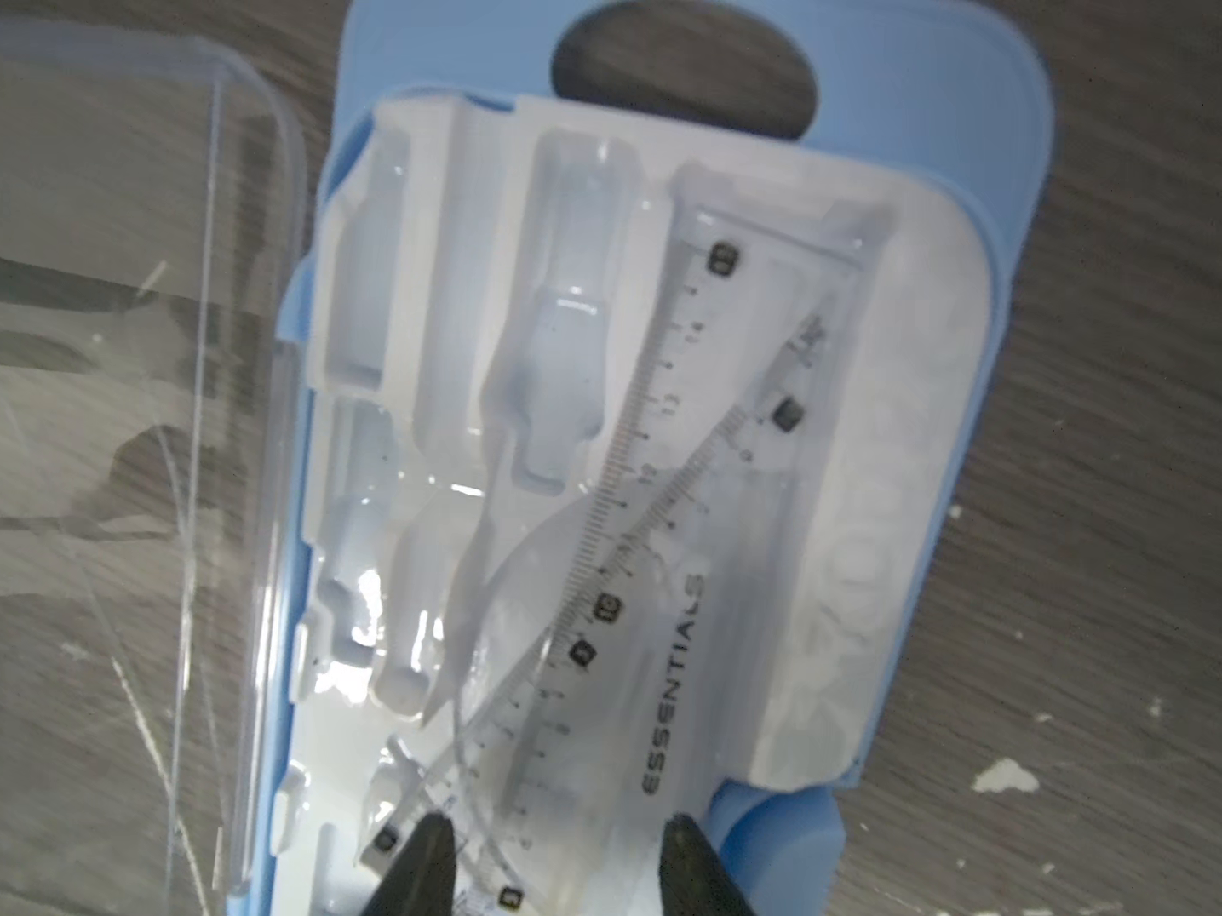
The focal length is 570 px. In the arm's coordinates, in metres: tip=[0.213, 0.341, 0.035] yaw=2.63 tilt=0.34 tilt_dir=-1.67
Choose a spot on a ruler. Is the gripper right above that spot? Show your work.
Ruler: pixel (668, 620)
Where the gripper would land: (579, 835)
Gap right in the picture ≈ 0.014 m
Gap up in the picture ≈ 0.036 m
Picture right, in the arm's axes = (cos(yaw), sin(yaw)) = (cos(2.63), sin(2.63)) = (-0.872, 0.490)
Picture up, in the arm's axes = (-sin(yaw), cos(yaw)) = (-0.490, -0.872)
Move = gap right · picture right + gap up · picture up = 0.014 · (-0.872, 0.490) + 0.036 · (-0.490, -0.872) = (-0.030, -0.025) m
Target = tip + move = (0.213, 0.341) + (-0.030, -0.025) = (0.183, 0.316) m
Length of the move = √((-0.030)² + (-0.025)²) = 0.039 m
Lined up (within 0.02 m)? 0.039 ≥ 0.02, so no
